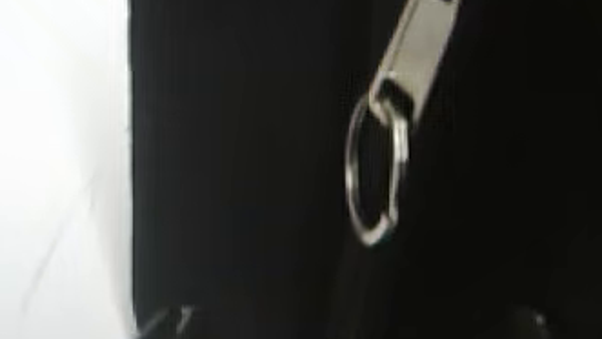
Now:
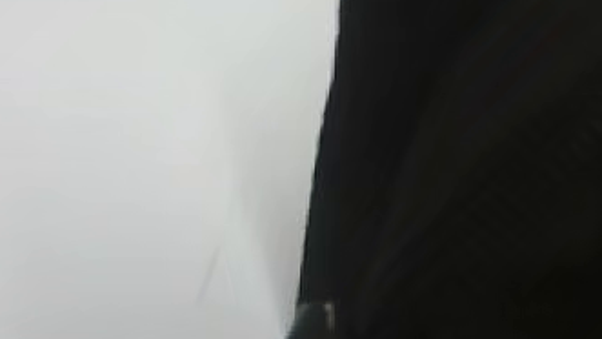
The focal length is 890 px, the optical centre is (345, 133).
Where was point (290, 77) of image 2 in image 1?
[96, 41]
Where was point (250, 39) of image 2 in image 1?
[53, 4]
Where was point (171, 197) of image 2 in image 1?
out of view
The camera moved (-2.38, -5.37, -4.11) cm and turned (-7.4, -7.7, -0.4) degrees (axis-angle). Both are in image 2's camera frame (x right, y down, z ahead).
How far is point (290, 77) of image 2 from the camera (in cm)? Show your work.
Same point in image 1: (96, 41)
Lens distortion: small
With the camera's turn undone = (96, 41) rotated by (7.4, 7.7, 0.4) degrees = (218, -75)
Parallax in y = -75 - 77 = -152 px
Pixels from centre = -75 - 133 = -208 px
Depth = (focal length * move down - pixels from centre * move ahead) / parallax = (890 * (-5.37) - (-208) * (-4.11)) / (-152) = (-4779.3 - 854.88) / (-152) = -5634.18 / (-152) = 37.1 cm
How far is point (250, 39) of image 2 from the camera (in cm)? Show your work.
Same point in image 1: (53, 4)
Lens distortion: small
With the camera's turn undone = (53, 4) rotated by (7.4, 7.7, 0.4) degrees = (176, -111)
Parallax in y = -111 - 39 = -150 px
Pixels from centre = -111 - 133 = -244 px
Depth = (focal length * move down - pixels from centre * move ahead) / parallax = (890 * (-5.37) - (-244) * (-4.11)) / (-150) = (-4779.3 - 1002.84) / (-150) = -5782.14 / (-150) = 38.5 cm
